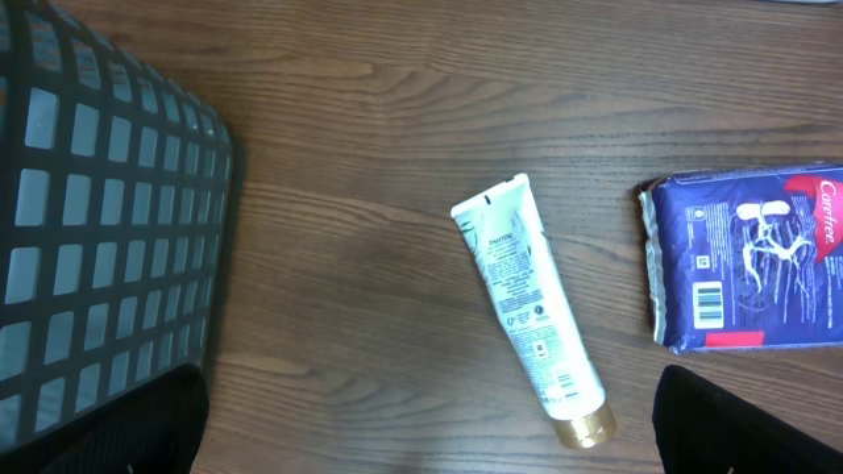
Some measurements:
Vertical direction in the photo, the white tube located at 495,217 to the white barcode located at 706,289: down.
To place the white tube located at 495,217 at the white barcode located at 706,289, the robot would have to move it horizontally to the right in the image.
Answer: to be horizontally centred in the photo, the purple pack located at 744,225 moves left.
